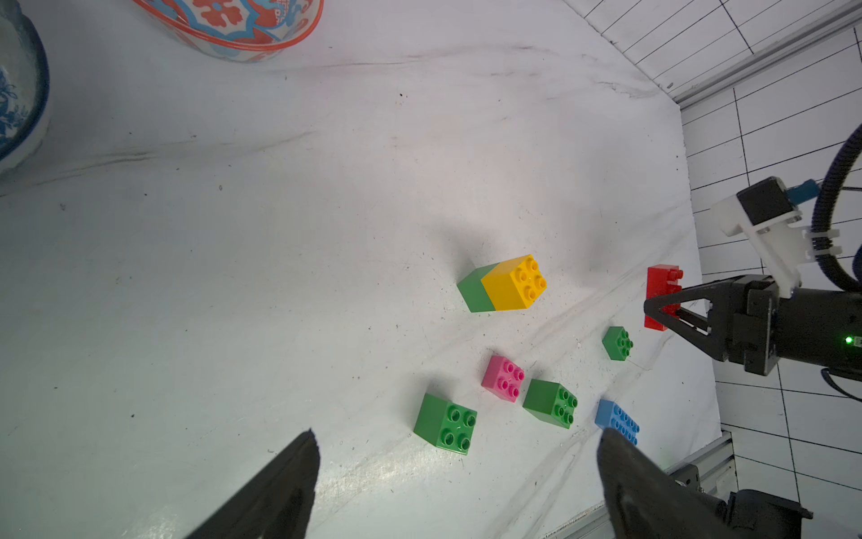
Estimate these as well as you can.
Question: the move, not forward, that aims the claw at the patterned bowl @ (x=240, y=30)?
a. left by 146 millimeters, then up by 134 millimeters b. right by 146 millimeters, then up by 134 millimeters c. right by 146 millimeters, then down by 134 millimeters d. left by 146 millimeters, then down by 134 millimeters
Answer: a. left by 146 millimeters, then up by 134 millimeters

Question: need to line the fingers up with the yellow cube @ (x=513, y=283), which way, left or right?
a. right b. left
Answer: a. right

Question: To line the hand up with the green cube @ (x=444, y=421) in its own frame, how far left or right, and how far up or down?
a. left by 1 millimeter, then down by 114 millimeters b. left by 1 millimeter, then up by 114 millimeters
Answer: a. left by 1 millimeter, then down by 114 millimeters

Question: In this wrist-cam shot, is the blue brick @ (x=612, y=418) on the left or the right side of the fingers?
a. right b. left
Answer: a. right

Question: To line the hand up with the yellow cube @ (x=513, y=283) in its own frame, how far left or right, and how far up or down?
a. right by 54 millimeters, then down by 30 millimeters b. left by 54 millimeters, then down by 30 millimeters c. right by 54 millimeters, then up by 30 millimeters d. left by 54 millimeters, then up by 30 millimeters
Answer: a. right by 54 millimeters, then down by 30 millimeters

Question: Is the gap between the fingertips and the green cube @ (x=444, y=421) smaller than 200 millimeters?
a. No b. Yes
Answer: b. Yes

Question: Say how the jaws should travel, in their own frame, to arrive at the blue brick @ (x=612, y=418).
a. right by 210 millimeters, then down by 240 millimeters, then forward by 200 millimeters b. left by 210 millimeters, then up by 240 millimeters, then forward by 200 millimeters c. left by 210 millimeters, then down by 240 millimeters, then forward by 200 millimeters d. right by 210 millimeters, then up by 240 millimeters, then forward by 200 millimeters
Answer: a. right by 210 millimeters, then down by 240 millimeters, then forward by 200 millimeters

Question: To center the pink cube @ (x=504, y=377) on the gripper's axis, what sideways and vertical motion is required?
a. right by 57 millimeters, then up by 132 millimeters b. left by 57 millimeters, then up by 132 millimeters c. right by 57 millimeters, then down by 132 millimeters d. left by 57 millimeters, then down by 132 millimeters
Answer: c. right by 57 millimeters, then down by 132 millimeters

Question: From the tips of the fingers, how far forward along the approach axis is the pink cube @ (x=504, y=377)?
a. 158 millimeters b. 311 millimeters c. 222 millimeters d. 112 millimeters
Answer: a. 158 millimeters

